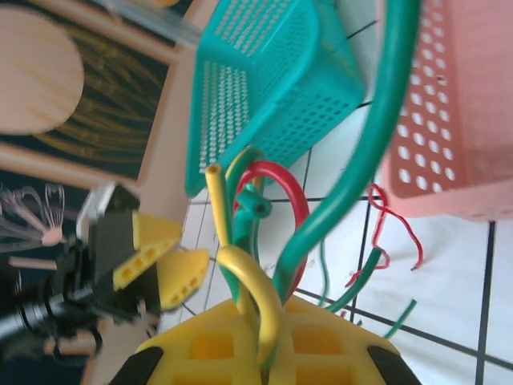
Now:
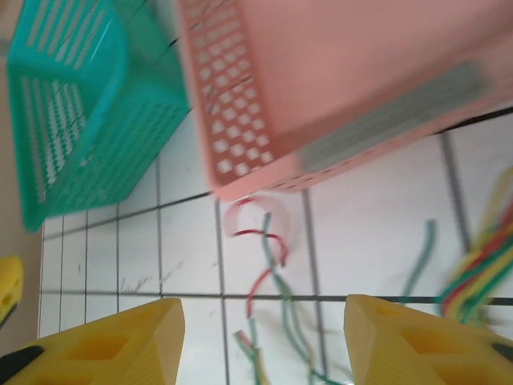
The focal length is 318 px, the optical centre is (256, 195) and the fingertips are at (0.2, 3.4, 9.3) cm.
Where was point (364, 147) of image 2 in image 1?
out of view
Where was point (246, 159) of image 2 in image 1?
[429, 172]
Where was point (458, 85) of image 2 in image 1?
out of view
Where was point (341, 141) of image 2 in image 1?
out of view
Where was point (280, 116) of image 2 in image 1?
[475, 131]
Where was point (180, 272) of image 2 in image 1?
[311, 270]
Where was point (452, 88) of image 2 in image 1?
out of view
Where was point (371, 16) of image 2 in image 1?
out of view
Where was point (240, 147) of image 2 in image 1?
[423, 159]
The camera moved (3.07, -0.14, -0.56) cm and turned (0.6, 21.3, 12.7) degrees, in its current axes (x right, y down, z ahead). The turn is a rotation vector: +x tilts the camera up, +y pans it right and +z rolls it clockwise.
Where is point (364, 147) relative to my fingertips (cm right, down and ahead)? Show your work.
Same point in image 1: out of view, so can't triangulate
Estimated depth ≈ 14.0 cm
Right of the camera = (x - centre x) * depth / focal length = (364 - 256) * 14.0 / 318 = 4.8 cm
Down from the camera = (y - centre y) * depth / focal length = (147 - 195) * 14.0 / 318 = -2.1 cm
From the fingertips = (right, down, depth) - fingertips = (4.8, -2.1, 14.0) - (0.2, 3.4, 9.3) = (4.6, -5.5, 4.7) cm
Between the fingers? no
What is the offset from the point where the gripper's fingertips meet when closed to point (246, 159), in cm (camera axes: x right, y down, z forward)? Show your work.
Same point in image 1: (429, 172)
Lens distortion: small
Without the rotation = (429, 172) rotated by (-0.6, -21.3, -12.7) degrees = (290, 157)
Shift in x = 290 - 246 = 44 px
Pixels from centre = 290 - 256 = 34 px
Depth = (focal length * move right - pixels from centre * move ahead) / shift = (318 * 3.07 - 34 * (-0.56)) / 44 = (976.26 - (-19.04)) / 44 = 995.3 / 44 = 22.6 cm
Right of the camera = (x - centre x) * depth / focal length = (246 - 256) * 22.6 / 318 = -0.7 cm
Down from the camera = (y - centre y) * depth / focal length = (159 - 195) * 22.6 / 318 = -2.6 cm
From the fingertips = (right, down, depth) - fingertips = (-0.7, -2.6, 22.6) - (0.2, 3.4, 9.3) = (-0.9, -6.0, 13.3) cm
Between the fingers? no
